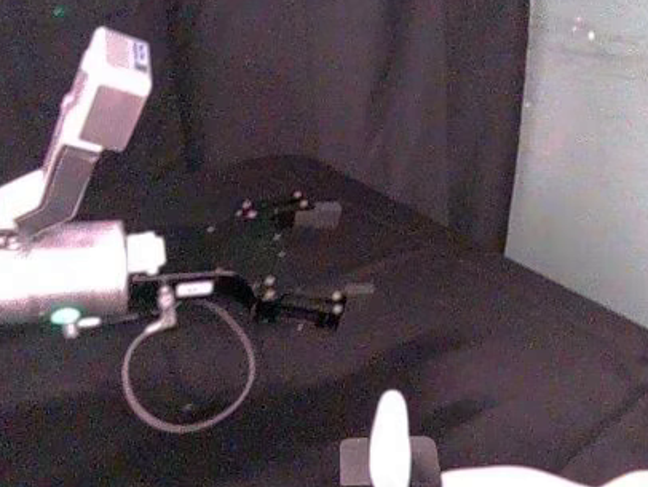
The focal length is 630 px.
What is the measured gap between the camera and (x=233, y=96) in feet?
2.721

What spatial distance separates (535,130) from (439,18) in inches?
8.64

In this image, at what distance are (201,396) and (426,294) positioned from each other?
0.226 metres

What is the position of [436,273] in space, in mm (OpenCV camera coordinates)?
(110, 29, 613)

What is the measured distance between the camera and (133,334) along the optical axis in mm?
537

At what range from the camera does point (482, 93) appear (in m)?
0.887

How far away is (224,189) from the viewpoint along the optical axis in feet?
2.656

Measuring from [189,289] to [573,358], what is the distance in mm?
306

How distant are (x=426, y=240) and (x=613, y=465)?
12.53 inches

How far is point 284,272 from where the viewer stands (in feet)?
1.322

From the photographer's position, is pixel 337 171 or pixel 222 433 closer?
pixel 222 433

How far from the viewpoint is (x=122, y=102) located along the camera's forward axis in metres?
0.283

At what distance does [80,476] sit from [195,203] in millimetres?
416

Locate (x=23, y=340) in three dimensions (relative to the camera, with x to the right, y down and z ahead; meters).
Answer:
(-0.250, 0.081, 0.531)

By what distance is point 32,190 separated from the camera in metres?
0.332

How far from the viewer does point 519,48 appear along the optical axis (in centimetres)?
85.3

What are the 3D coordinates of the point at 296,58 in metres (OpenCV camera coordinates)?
(-0.037, -0.250, 0.840)

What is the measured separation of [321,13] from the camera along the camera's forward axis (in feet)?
2.687

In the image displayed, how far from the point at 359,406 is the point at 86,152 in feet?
0.860

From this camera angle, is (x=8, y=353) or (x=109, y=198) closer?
(x=8, y=353)

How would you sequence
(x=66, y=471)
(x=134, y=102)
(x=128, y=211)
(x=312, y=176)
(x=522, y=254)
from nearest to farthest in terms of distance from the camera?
(x=134, y=102)
(x=66, y=471)
(x=128, y=211)
(x=312, y=176)
(x=522, y=254)

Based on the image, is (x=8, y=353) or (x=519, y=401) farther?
(x=8, y=353)

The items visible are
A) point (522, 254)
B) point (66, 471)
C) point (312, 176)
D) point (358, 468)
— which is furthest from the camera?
point (522, 254)
